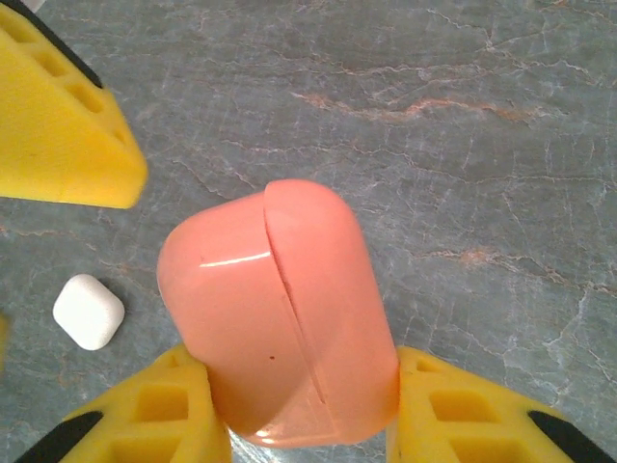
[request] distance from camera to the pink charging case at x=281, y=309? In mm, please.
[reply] 70 millimeters
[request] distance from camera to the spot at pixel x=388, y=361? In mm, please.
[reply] 76 millimeters
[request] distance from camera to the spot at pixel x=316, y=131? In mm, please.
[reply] 289 millimeters
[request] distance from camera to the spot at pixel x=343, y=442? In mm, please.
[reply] 79 millimeters
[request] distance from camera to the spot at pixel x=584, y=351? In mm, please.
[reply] 206 millimeters
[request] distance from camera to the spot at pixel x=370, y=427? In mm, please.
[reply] 66 millimeters
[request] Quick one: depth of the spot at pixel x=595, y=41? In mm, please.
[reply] 244 millimeters
